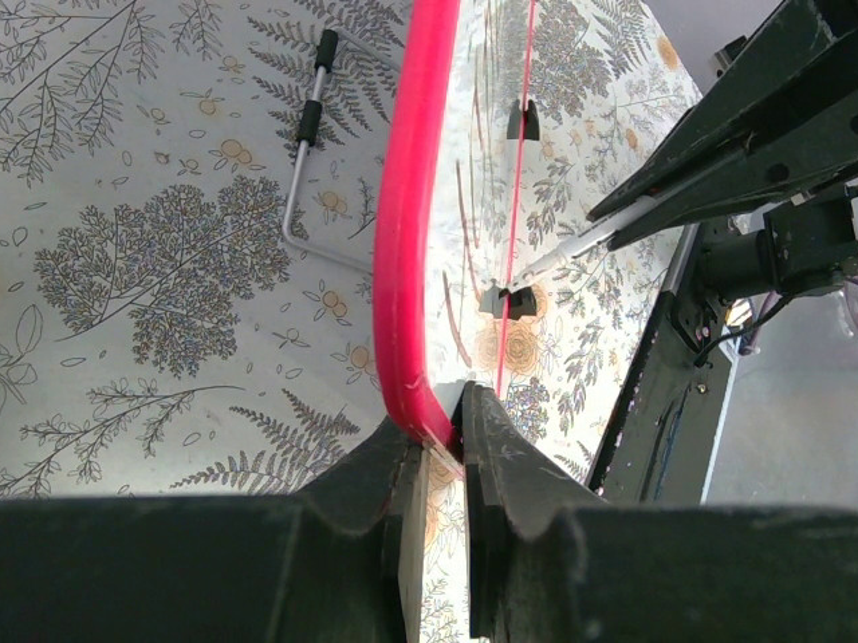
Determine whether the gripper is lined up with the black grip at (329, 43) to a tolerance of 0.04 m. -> Nope.
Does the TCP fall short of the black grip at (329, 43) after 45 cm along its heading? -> Nope.
